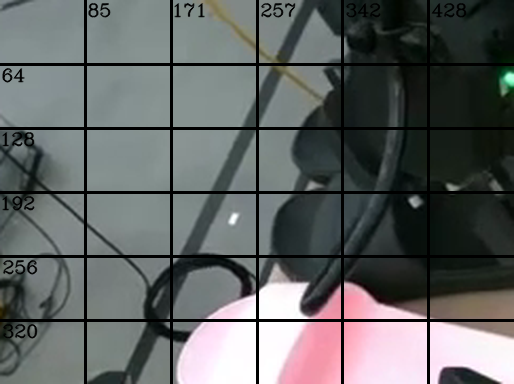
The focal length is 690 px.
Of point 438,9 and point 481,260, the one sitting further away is point 481,260.
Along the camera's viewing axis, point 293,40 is 2.5 metres out.
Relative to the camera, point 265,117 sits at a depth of 2.3 metres.
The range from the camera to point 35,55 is 3.6 metres.
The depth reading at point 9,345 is 2.3 metres.
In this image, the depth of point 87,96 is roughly 3.1 metres.
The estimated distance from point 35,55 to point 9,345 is 1.8 metres.
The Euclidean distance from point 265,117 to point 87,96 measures 1.1 metres.
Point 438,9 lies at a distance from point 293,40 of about 2.3 metres.
